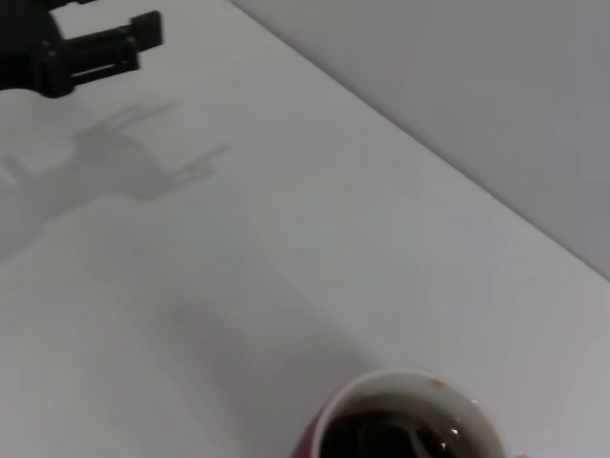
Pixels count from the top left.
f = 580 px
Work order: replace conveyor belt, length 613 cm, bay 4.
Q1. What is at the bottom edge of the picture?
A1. a cup with dark contents

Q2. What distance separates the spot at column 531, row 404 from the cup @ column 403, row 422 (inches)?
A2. 4.8 in.

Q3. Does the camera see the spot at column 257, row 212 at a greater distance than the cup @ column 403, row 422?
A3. Yes.

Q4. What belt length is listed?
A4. 613 cm

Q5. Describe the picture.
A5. A cup with something dark inside sits on a white surface beside a plain grey wall, with a black gripper and its shadow at the upper left.

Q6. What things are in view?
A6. cup, black gripper, white surface, grey wall, shadows

